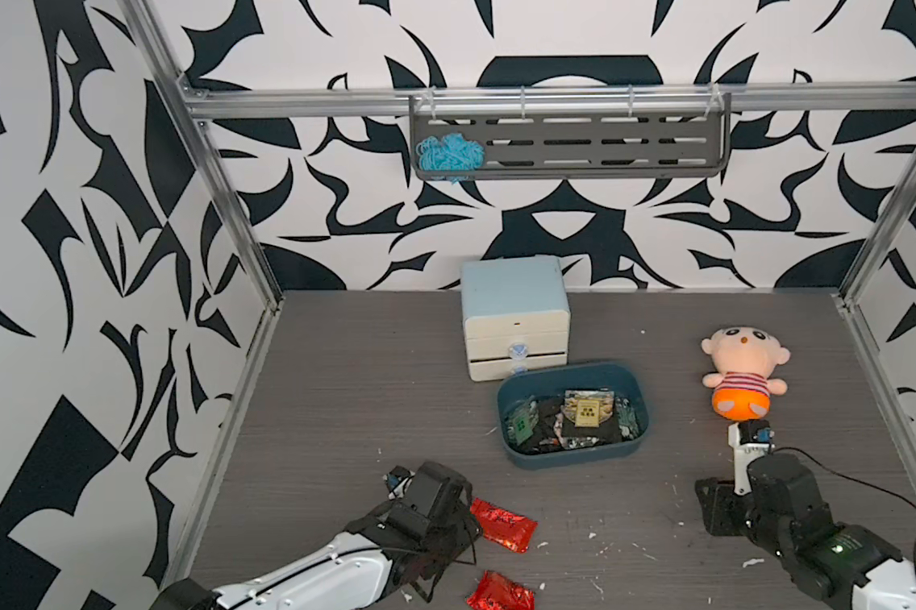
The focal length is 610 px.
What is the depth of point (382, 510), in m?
0.708
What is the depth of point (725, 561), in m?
0.888
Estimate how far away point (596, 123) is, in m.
0.953
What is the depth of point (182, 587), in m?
0.466
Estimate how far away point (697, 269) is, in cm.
123.0
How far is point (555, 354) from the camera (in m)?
1.059
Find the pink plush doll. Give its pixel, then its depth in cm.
(743, 384), 101.1 cm
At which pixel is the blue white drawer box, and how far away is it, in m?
(518, 313), 0.984 m
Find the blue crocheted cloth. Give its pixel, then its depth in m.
(452, 155), 0.925 m
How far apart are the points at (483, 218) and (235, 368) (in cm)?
55.3
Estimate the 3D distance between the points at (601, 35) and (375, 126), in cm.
38.0
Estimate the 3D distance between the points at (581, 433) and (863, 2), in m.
0.731
